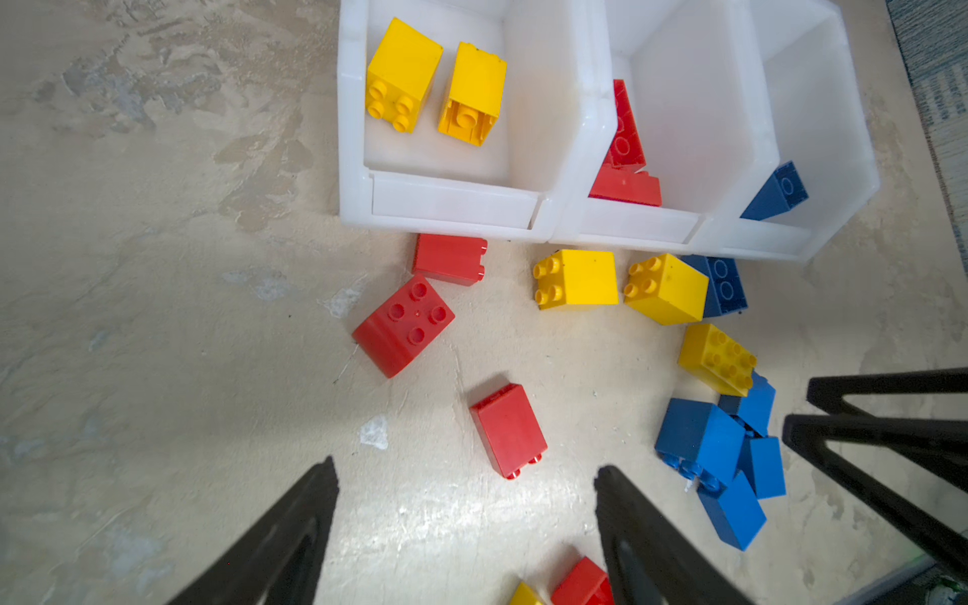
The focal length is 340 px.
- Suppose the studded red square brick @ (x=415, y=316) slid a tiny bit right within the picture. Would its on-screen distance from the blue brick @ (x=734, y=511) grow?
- No
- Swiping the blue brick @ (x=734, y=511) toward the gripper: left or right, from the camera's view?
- Left
